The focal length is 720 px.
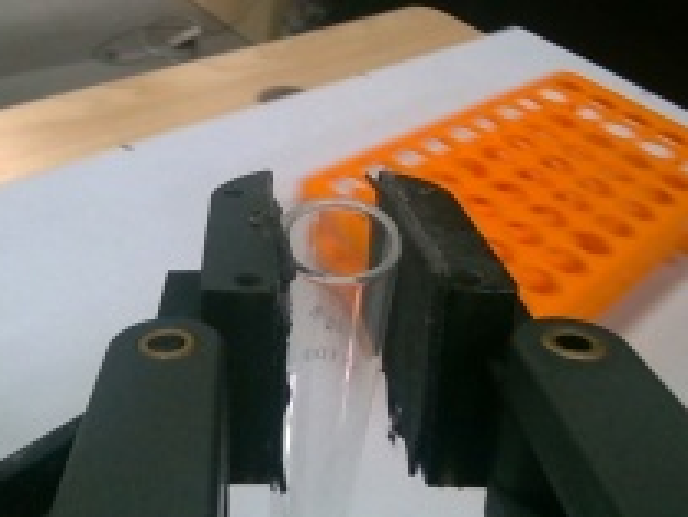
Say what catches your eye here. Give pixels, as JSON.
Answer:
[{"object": "clear glass tube", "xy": [330, 373]}]

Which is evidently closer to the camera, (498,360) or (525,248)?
(498,360)

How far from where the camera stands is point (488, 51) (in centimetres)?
59.8

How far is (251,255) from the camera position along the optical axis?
0.089 meters

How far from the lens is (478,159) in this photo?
37.4 centimetres

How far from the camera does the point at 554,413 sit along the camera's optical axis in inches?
2.70

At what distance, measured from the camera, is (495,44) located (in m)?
0.608

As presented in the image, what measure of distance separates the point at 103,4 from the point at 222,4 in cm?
36.7

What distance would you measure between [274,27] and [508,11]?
0.783 meters

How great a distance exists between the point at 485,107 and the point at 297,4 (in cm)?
166.7

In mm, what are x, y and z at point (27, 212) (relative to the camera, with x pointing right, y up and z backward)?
(-162, 23, -349)

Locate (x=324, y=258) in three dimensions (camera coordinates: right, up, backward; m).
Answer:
(-0.003, 0.000, -0.102)

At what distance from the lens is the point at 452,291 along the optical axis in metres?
0.083

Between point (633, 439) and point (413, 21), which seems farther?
point (413, 21)

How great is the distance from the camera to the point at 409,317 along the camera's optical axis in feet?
0.299

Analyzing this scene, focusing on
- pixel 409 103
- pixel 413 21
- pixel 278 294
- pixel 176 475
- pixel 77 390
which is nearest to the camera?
pixel 176 475

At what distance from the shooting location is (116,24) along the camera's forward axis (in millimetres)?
1977

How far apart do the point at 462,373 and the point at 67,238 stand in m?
0.298
